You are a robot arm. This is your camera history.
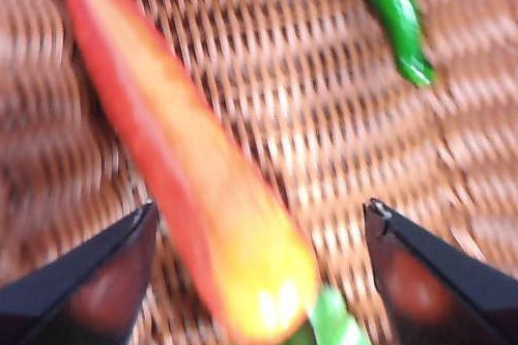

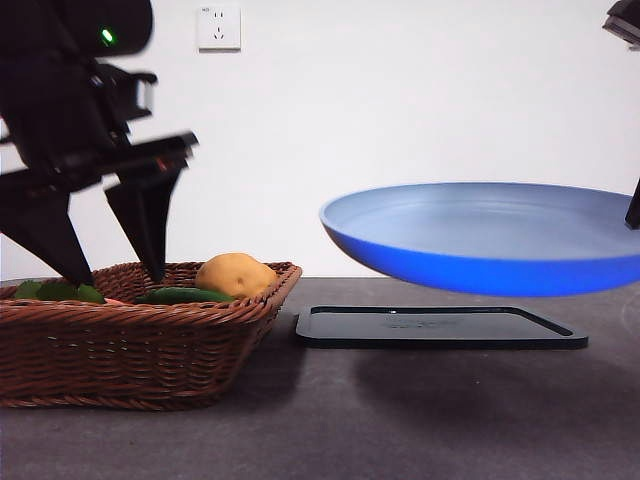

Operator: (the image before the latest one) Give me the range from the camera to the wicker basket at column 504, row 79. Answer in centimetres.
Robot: 17.5
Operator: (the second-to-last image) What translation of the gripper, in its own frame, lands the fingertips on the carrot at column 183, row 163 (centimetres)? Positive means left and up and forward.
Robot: (2.7, 0.5, 3.3)
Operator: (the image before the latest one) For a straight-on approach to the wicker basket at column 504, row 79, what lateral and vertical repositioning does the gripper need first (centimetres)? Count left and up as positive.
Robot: (-8.8, 2.4)
